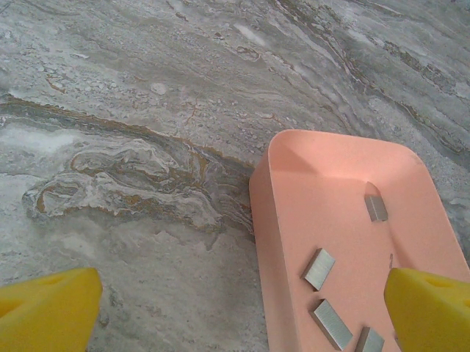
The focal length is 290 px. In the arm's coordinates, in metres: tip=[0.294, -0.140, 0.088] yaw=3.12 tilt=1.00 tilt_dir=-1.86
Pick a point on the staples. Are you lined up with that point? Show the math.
Staples: at (319, 269)
Where the gripper would land, going straight down: (190, 302)
Gap right in the picture ≈ 0.081 m
Gap up in the picture ≈ 0.022 m
Picture right, in the arm's axes = (cos(yaw), sin(yaw)) = (cos(3.12), sin(3.12)) = (-1.000, 0.022)
Picture up, in the arm's axes = (-sin(yaw), cos(yaw)) = (-0.022, -1.000)
Move = gap right × picture right + gap up × picture up = 0.081 × (-1.000, 0.022) + 0.022 × (-0.022, -1.000) = (-0.081, -0.020) m
Goal = tip + move = (0.294, -0.140) + (-0.081, -0.020) = (0.213, -0.160) m
Length of the move = √((-0.081)² + (-0.020)²) = 0.083 m
Lined up (within 0.02 m)? 0.083 ≥ 0.02, so no
